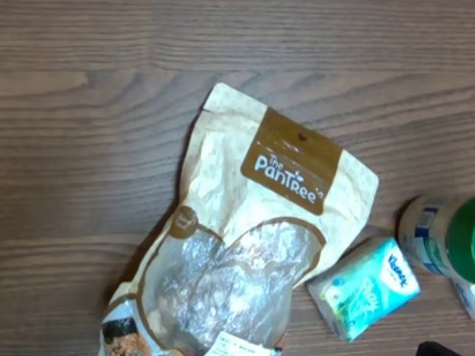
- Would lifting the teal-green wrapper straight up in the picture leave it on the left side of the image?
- no
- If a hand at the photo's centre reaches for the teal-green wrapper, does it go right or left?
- right
